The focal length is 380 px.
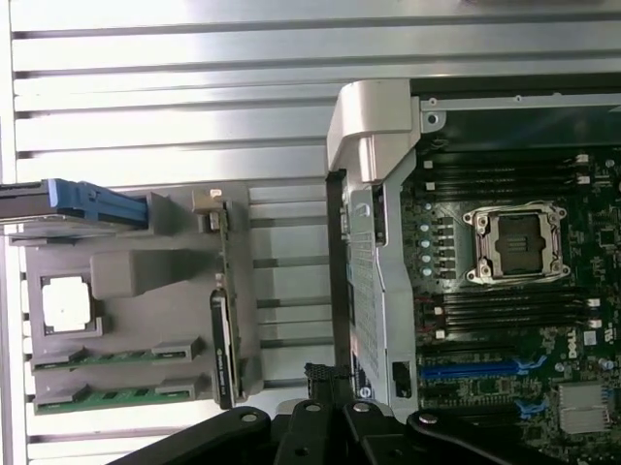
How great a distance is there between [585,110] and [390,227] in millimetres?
144

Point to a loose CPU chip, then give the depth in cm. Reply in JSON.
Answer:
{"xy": [66, 304], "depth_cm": 35.1}

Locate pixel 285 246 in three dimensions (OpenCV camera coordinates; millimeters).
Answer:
(-24, 9, 379)

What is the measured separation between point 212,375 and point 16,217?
0.216 metres

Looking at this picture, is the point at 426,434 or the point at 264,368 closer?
the point at 426,434

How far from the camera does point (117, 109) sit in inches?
14.87

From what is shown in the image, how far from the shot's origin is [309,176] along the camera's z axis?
1.245 feet

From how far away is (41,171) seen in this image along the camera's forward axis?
375 millimetres

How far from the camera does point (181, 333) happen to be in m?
0.366

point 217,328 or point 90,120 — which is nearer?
point 217,328

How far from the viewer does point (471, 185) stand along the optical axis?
364 millimetres

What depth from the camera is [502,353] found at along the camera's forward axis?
362 millimetres

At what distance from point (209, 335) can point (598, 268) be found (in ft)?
1.254

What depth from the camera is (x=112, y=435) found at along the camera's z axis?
369 millimetres

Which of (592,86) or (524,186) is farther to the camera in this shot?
(524,186)

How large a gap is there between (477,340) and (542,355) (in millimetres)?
66

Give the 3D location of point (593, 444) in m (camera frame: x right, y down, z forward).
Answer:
(0.273, 0.200, 0.364)

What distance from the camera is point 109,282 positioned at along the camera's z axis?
0.757 ft
